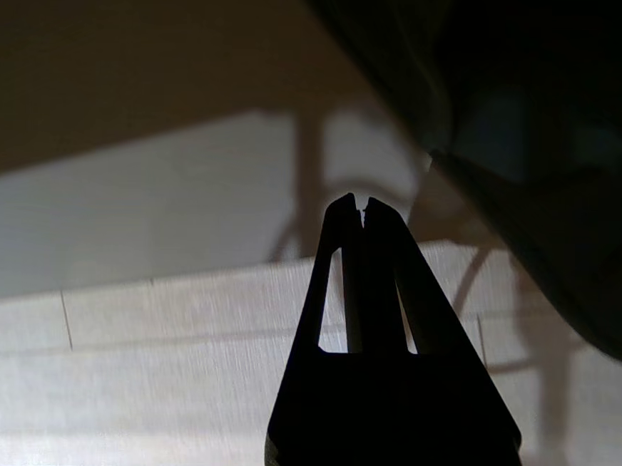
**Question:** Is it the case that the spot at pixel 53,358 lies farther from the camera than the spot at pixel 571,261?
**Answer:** Yes

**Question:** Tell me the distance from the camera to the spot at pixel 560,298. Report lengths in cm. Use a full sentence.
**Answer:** From the viewpoint of this photo, the spot at pixel 560,298 is 23.0 cm away.

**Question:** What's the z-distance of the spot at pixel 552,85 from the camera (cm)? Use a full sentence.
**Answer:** In camera coordinates, the spot at pixel 552,85 has a depth of 19.7 cm.

